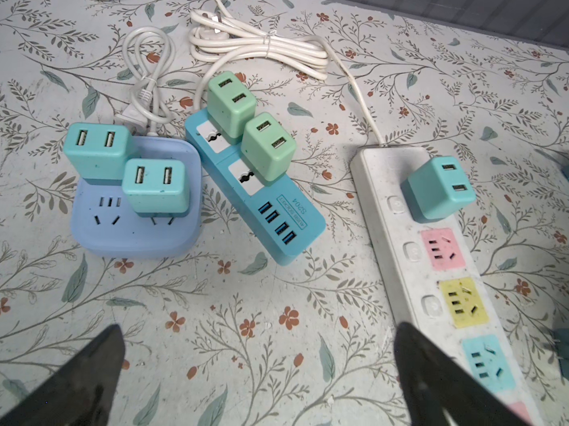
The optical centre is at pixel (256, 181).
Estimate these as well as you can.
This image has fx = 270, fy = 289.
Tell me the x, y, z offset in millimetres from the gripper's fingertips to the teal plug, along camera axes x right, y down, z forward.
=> (148, -47, 130)
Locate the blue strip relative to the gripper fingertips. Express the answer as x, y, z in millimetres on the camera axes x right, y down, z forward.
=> (10, -36, 145)
